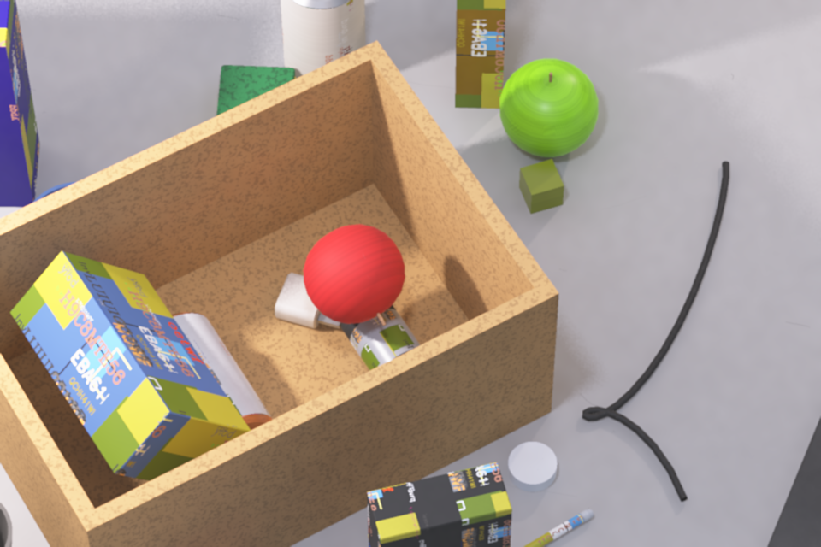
longest extent of the box located at (126, 367): 0.2 metres
